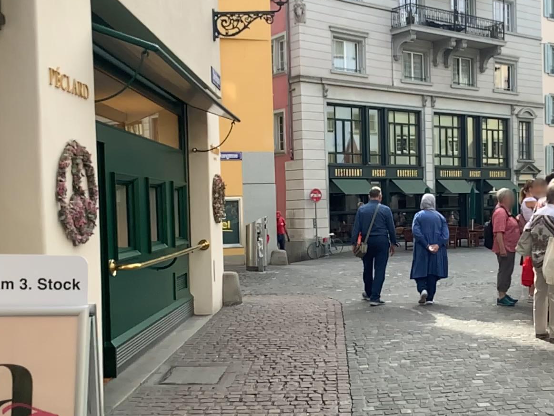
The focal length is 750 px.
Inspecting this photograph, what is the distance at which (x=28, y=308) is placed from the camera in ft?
8.91

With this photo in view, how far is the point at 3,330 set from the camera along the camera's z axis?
273 cm

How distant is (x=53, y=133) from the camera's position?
4643 millimetres

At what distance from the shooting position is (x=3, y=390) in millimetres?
2705

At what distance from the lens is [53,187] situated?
4589 mm
